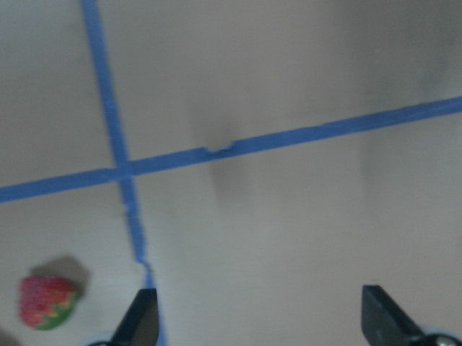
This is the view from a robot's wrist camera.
Before grasping the strawberry seen at column 48, row 297, what lateral and vertical alignment move is needed in mm? Digits only. Use signs: + is right and up.

[-122, -20]

If the end effector travels 81 millimeters straight along where it's pointed, does it stop short of the strawberry seen at column 48, row 297?

No

